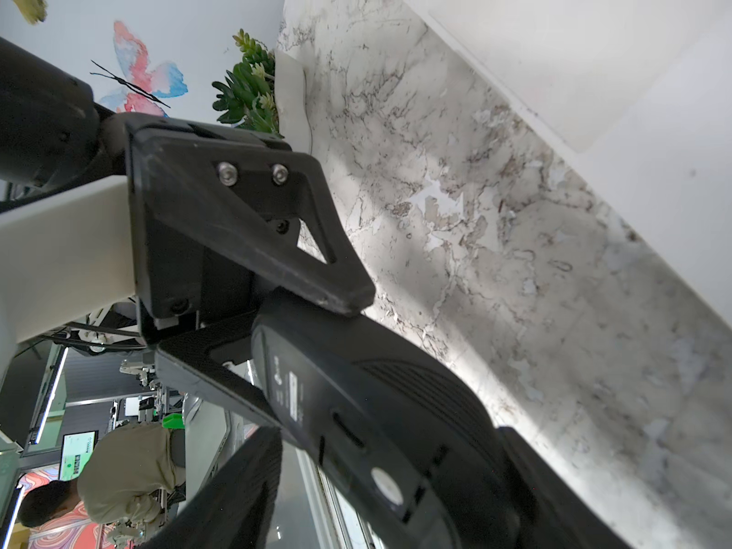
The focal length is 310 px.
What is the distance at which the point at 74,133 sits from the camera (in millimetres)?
135

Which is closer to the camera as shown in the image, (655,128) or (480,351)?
(655,128)

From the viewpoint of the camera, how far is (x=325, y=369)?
77 millimetres

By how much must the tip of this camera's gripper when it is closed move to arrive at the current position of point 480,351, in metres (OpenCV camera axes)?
(0.052, -0.016, 0.052)

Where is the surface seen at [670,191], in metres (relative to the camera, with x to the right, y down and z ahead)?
(0.090, -0.023, 0.088)

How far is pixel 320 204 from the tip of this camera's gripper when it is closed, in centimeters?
8.2

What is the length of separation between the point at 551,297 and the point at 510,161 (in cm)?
6.1

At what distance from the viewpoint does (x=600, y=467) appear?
0.10m

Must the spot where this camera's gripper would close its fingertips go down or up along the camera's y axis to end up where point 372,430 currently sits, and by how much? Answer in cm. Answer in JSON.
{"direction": "up", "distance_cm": 1.7}

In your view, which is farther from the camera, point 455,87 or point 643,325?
point 455,87

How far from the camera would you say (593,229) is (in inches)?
4.34

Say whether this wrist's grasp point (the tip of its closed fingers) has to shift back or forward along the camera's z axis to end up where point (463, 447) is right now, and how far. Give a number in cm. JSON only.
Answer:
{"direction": "back", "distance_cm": 2.9}

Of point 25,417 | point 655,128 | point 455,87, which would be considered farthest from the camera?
point 25,417

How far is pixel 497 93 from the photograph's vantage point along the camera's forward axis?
148 mm

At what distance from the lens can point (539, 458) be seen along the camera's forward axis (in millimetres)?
71

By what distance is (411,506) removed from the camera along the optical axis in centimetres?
6.9

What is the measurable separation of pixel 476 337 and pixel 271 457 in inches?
4.04

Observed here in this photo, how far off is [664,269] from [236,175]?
14.2 centimetres

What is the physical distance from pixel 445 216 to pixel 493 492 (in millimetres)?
130

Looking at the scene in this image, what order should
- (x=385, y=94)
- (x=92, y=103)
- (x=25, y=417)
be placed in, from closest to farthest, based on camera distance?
(x=92, y=103) < (x=385, y=94) < (x=25, y=417)

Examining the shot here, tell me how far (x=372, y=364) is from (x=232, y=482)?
42mm

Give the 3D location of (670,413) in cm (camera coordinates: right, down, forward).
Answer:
(9.3, 3.9, 9.0)

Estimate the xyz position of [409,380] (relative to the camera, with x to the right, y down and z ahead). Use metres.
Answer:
(0.011, 0.024, 0.074)

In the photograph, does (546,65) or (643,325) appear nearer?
(643,325)

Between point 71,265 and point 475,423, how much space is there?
5.22 inches

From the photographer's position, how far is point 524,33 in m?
0.13

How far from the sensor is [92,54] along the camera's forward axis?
47.2 centimetres
